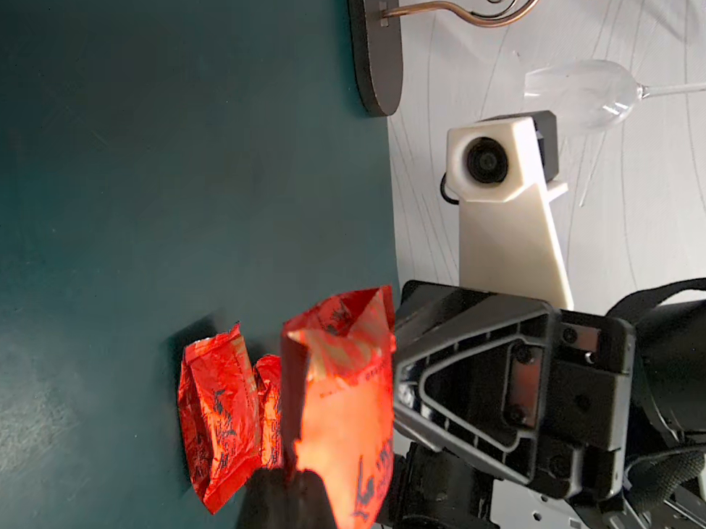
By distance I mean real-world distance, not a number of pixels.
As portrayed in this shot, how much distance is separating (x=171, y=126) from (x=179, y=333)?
0.388 feet

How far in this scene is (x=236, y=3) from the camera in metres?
0.325

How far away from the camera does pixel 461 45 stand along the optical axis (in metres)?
0.630

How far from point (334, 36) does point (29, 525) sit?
441 millimetres

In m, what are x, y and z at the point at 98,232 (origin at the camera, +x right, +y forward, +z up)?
(-0.130, 0.231, 0.015)

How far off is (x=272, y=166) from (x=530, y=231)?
22.7cm

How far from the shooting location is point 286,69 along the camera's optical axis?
0.392m

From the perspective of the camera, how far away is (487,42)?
62.1cm

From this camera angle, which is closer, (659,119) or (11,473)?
(11,473)

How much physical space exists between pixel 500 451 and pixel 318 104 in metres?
0.340

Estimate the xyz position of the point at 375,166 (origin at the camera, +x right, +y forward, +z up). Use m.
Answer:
(0.024, 0.597, 0.115)

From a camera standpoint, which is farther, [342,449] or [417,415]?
[417,415]

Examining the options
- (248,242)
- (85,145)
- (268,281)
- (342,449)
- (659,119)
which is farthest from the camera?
(659,119)

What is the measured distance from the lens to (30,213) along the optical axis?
7.76 inches

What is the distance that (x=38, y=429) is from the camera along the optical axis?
208 mm

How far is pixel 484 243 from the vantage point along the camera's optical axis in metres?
0.224

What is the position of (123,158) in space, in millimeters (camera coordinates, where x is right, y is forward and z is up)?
(-123, 243, 53)

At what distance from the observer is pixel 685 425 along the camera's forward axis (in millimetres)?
250

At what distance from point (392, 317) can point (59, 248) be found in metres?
0.174

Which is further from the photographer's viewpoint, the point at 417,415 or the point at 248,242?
the point at 248,242

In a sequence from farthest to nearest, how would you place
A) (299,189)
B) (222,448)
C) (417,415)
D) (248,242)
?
(299,189)
(248,242)
(222,448)
(417,415)

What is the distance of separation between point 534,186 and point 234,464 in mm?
238

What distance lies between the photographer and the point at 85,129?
0.722ft
